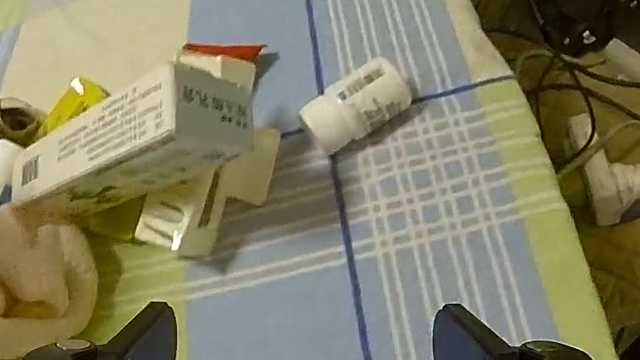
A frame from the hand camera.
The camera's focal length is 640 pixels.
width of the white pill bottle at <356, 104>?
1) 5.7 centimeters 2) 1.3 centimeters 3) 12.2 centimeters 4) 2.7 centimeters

4)

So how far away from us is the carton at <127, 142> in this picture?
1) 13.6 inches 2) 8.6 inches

2)

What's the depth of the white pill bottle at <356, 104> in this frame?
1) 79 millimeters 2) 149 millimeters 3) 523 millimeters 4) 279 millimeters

4)

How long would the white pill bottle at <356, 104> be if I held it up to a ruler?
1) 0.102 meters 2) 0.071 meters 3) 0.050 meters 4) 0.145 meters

3)

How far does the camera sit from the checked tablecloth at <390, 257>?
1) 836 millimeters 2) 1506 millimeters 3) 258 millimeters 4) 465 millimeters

3)

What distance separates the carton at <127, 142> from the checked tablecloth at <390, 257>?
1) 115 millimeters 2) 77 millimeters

1)

